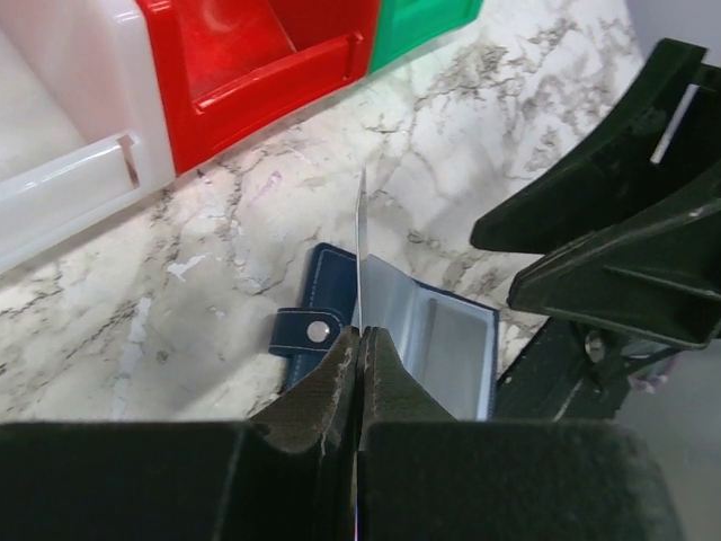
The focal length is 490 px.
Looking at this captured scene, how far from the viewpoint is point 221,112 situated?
19.4 centimetres

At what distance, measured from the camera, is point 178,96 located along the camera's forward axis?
0.562ft

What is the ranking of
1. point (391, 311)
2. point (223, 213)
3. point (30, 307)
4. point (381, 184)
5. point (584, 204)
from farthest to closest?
point (381, 184), point (391, 311), point (223, 213), point (584, 204), point (30, 307)

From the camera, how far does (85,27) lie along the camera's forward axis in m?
0.151

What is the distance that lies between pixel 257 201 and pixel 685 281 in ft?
0.629

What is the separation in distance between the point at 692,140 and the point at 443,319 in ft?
0.540

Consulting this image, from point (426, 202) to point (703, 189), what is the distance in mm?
180

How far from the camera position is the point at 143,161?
177 mm

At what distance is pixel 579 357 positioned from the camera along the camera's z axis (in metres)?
0.412

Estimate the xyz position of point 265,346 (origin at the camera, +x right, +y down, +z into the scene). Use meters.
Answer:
(-0.046, 0.037, 0.242)

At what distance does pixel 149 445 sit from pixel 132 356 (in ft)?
0.630

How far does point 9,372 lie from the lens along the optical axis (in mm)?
182

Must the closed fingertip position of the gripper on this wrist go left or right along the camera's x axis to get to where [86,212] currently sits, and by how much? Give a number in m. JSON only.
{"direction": "left", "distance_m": 0.096}

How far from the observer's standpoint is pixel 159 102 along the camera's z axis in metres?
0.167

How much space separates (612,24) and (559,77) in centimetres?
16.6

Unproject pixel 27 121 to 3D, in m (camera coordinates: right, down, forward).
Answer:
(-0.126, -0.057, 0.192)

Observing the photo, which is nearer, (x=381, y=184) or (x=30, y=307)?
(x=30, y=307)

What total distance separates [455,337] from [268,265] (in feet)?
0.434

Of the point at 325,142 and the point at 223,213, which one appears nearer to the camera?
the point at 223,213

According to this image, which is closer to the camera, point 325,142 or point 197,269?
point 197,269

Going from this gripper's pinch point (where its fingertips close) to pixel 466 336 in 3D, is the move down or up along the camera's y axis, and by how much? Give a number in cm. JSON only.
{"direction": "down", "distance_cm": 2.3}

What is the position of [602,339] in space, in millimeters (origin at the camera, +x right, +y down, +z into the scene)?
(218, 62, 425)

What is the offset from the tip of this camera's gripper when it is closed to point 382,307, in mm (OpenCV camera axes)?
(11, 0, 122)

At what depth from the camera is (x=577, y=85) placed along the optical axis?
46.8 cm

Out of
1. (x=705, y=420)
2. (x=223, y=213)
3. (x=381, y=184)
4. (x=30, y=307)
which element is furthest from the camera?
(x=705, y=420)

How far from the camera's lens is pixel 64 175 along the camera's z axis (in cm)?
16.0

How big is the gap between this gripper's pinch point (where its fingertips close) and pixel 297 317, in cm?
8.6
